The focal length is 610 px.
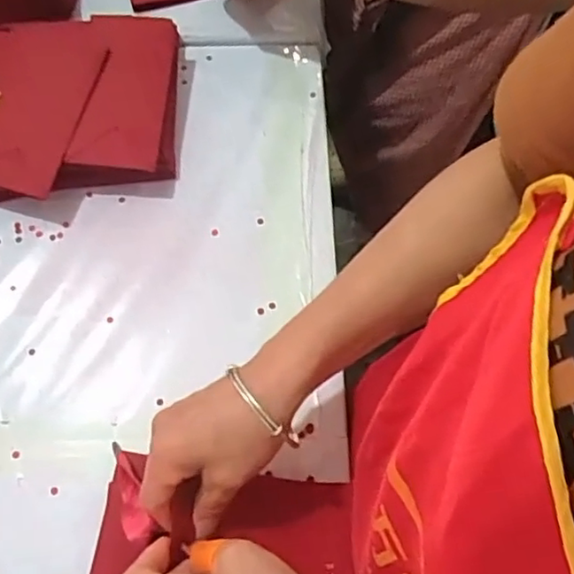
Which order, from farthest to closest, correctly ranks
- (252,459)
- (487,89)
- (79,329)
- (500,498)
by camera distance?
(487,89), (79,329), (252,459), (500,498)

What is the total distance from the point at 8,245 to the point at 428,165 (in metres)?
0.476

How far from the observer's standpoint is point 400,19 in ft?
2.055

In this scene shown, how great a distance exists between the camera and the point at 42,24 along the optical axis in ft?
1.738

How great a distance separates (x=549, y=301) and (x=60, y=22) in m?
0.497

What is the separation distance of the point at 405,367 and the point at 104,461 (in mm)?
223

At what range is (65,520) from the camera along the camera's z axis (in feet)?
1.319

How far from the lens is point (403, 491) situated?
28.4 cm

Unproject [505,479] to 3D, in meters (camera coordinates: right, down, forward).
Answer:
(0.069, 0.061, 0.193)

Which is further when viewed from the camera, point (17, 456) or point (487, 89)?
point (487, 89)

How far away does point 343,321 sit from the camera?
335mm

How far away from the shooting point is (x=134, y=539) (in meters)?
0.361

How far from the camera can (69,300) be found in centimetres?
46.3

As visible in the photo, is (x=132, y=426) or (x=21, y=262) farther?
(x=21, y=262)

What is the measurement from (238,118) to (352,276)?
24.9 cm

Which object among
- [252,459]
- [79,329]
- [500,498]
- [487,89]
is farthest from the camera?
[487,89]

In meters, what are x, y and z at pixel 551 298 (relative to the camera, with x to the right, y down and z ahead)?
(0.077, 0.004, 0.182)

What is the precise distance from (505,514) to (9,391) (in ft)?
1.197

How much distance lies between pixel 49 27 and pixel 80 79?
0.071 meters

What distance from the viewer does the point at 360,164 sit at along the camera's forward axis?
78.4 centimetres

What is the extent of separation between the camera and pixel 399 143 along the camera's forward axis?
73.2 cm

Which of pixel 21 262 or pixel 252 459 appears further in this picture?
pixel 21 262

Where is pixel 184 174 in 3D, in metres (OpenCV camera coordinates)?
(-0.084, -0.091, 0.503)
